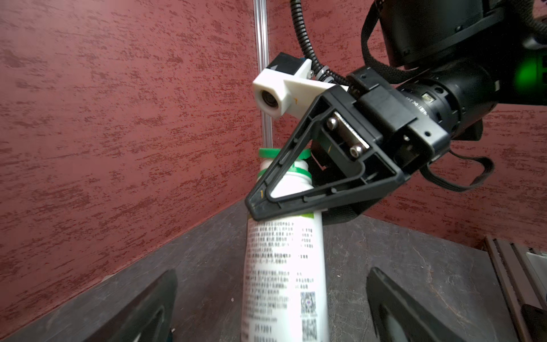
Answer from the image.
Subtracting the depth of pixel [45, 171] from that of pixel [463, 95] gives -0.24 m.
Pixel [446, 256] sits 0.46 m from the camera.
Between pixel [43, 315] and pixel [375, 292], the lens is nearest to pixel [375, 292].
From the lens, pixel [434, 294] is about 0.38 m away.
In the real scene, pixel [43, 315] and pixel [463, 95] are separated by 0.70 m, point to point.
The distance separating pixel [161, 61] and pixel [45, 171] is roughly 0.32 m.
